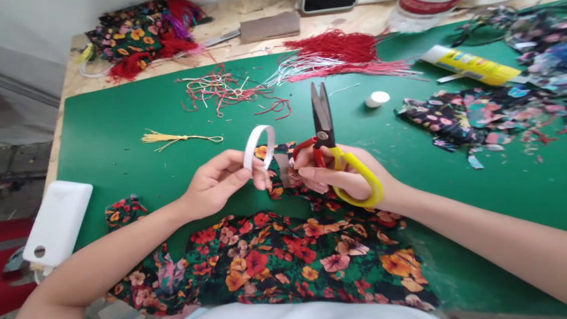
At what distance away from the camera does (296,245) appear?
279mm

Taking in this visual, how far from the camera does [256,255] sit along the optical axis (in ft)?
0.896

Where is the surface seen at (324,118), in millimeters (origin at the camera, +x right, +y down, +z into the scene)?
(32, -46, 196)

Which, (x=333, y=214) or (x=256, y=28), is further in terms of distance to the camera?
(x=256, y=28)

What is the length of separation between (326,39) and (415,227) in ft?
1.114

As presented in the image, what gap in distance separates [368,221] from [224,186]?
173mm

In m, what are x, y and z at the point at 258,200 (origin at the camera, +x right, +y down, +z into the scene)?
(-0.035, 0.071, 0.295)

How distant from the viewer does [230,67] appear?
331 millimetres

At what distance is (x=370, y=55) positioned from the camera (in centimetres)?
33.5

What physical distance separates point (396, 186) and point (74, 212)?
16.10 inches

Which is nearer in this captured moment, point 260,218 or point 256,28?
point 260,218

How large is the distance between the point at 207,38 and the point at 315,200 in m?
0.388

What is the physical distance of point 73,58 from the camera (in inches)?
12.76

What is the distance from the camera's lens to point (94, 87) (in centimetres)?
31.9

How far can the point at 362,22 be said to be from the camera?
36.0cm

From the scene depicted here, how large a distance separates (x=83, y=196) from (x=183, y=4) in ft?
1.556

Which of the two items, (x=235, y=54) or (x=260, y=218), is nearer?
(x=260, y=218)

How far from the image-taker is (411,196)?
260 mm

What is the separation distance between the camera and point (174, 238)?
0.273 m

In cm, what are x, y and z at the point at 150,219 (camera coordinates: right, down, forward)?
(-15.4, 9.7, 23.3)

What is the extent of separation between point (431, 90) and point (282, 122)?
0.608 ft
